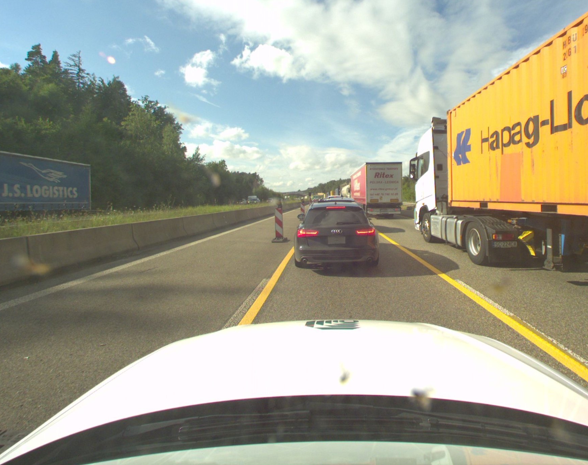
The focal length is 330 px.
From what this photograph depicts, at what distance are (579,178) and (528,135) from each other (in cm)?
132

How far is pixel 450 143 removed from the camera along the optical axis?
8122 mm

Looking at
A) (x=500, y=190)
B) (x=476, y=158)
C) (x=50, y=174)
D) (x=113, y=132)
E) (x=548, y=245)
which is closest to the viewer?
(x=548, y=245)

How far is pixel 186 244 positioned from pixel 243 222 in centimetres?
1117

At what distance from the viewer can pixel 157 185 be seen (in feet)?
178

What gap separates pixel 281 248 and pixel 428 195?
4968mm

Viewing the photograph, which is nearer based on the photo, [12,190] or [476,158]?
[476,158]

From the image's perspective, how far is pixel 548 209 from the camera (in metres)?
4.67

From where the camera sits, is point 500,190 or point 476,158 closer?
point 500,190

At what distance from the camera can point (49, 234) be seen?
312 inches

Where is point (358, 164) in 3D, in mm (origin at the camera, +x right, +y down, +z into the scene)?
(4560, -4686, 21966)

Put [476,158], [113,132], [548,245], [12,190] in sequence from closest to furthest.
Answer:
[548,245]
[476,158]
[12,190]
[113,132]

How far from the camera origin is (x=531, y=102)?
4735 millimetres

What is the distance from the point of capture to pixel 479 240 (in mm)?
7184

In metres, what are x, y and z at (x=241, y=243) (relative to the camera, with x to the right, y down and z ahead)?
(-1.74, 0.33, 11.64)

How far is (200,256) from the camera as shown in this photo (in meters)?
9.34

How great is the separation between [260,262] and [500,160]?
18.3ft

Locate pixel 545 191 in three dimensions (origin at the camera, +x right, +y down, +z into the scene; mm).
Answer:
(3833, -597, 4565)

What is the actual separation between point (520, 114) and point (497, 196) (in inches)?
63.6

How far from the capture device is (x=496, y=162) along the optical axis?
5.96 meters

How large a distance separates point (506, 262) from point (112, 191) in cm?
5009

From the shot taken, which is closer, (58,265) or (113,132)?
(58,265)

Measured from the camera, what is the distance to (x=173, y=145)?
57505 millimetres
